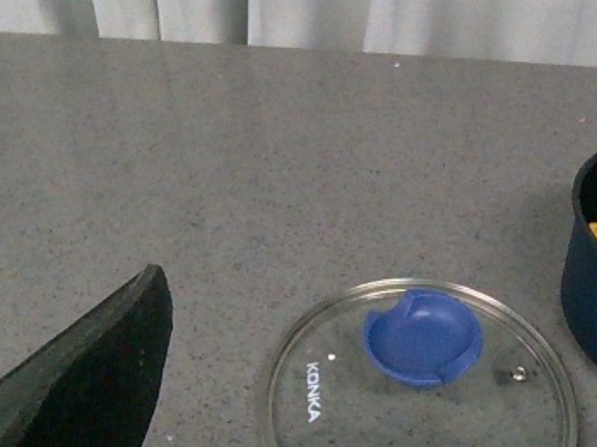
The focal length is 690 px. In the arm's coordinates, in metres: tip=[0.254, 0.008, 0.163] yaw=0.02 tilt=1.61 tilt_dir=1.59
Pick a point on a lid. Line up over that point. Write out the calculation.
Lid: pixel (419, 415)
Spot straight below the gripper: below the image
Error right in the image ≈ 0.021 m
Error up in the image ≈ 0.170 m
Image right, in the arm's axes = (cos(yaw), sin(yaw)) = (cos(0.02), sin(0.02)) = (1.000, 0.020)
Image up, in the arm's axes = (-sin(yaw), cos(yaw)) = (-0.020, 1.000)
Move = error right × image right + error up × image up = 0.021 × (1.000, 0.020) + 0.170 × (-0.020, 1.000) = (0.018, 0.170) m
New position = tip + move = (0.254, 0.008) + (0.018, 0.170) = (0.272, 0.178) m
Distance to move = √(0.018² + 0.170²) = 0.171 m
Already lined up (within 0.02 m)? 0.171 ≥ 0.02, so no
